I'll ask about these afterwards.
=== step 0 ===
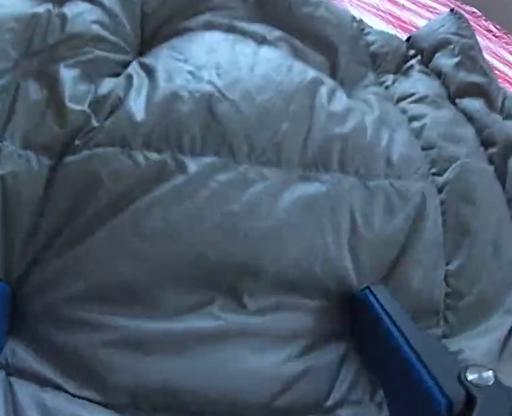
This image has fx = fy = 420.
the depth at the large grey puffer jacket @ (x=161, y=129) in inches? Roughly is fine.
roughly 4 inches
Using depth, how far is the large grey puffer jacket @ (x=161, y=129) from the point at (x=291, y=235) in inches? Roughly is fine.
roughly 2 inches
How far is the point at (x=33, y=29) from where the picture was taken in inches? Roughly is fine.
roughly 4 inches
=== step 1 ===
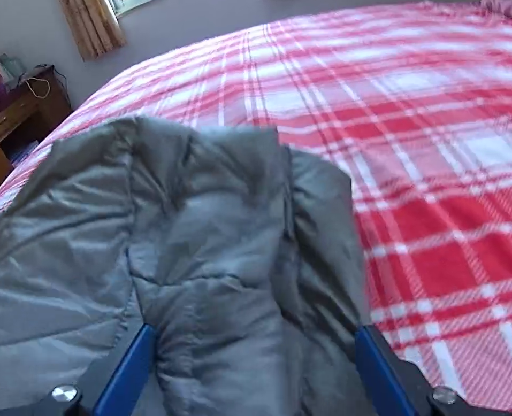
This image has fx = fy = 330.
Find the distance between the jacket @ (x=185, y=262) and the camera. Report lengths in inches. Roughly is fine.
roughly 6 inches
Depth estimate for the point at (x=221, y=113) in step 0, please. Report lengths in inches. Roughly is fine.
roughly 4 inches
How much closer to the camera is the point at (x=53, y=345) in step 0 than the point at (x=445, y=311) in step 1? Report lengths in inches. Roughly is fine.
2 inches
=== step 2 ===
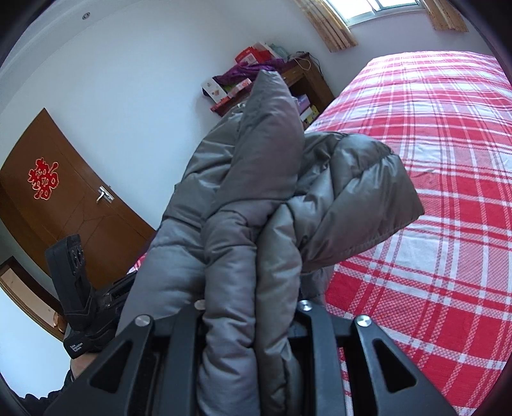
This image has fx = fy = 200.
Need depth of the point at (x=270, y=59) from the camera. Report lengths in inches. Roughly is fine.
roughly 64 inches
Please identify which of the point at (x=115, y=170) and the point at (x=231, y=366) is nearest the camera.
the point at (x=231, y=366)
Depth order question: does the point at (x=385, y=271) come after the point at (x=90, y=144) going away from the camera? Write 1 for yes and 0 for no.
0
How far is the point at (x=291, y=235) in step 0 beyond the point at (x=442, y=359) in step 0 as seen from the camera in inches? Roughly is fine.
roughly 1 inch
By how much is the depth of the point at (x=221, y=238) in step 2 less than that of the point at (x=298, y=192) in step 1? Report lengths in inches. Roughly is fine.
3 inches
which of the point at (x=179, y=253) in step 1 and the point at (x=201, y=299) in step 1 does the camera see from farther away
the point at (x=179, y=253) in step 1
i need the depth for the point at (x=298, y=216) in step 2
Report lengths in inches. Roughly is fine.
roughly 3 inches
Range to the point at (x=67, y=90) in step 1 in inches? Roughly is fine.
roughly 79 inches
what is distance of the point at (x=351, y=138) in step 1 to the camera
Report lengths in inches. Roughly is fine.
roughly 11 inches
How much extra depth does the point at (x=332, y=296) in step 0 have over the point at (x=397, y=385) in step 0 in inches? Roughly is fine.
roughly 1 inch
